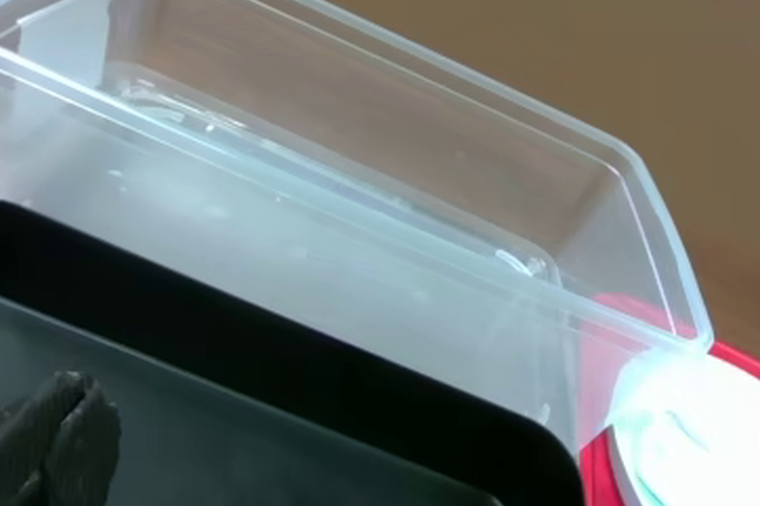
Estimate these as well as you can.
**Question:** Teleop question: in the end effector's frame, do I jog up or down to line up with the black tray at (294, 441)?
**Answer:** down

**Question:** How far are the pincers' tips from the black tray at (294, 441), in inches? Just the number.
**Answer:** 7.9

